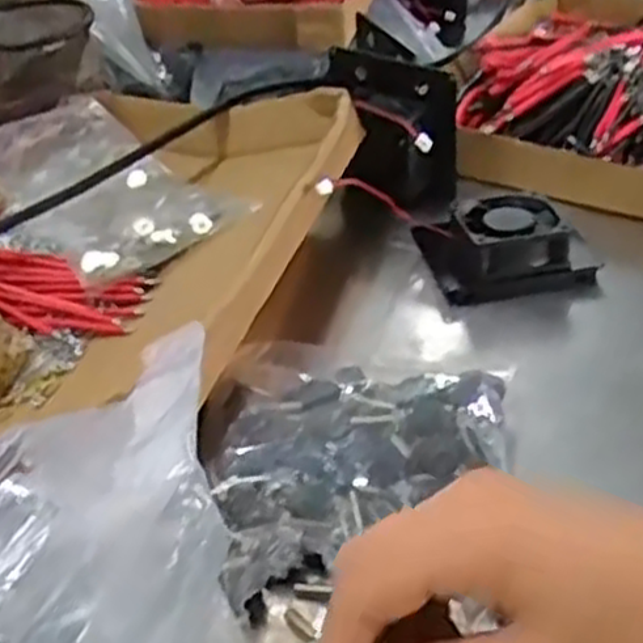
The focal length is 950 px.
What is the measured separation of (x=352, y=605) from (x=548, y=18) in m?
0.720

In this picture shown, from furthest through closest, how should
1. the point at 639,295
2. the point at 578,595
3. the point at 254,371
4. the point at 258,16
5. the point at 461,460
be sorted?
1. the point at 258,16
2. the point at 639,295
3. the point at 254,371
4. the point at 461,460
5. the point at 578,595

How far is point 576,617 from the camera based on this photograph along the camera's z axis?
25.5 centimetres

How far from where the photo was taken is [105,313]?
0.528m

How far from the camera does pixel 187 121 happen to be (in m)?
0.684

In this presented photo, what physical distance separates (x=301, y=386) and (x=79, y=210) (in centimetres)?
20.3

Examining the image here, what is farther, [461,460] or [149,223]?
[149,223]

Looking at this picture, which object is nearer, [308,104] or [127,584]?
[127,584]

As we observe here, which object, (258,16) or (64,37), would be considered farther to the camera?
(258,16)

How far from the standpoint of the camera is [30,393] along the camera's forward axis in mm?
498

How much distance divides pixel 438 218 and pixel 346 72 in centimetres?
12.7

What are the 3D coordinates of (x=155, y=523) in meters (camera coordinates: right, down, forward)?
(-0.046, 0.056, 0.262)

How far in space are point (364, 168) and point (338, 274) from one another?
0.075 meters

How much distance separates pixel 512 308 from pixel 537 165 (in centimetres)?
12.8

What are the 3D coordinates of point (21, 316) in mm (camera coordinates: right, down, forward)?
(-166, -2, 540)

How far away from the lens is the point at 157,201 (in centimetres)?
61.1

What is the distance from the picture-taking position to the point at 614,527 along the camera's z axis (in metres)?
0.262

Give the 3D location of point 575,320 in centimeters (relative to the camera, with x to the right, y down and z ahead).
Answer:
(14.5, -0.1, 54.0)

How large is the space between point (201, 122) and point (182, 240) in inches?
5.32

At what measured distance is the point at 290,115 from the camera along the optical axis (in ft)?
2.120

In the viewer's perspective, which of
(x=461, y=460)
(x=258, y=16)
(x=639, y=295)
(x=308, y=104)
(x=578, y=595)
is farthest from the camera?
(x=258, y=16)

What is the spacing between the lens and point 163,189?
62.0 cm

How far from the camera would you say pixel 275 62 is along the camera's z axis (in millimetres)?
766
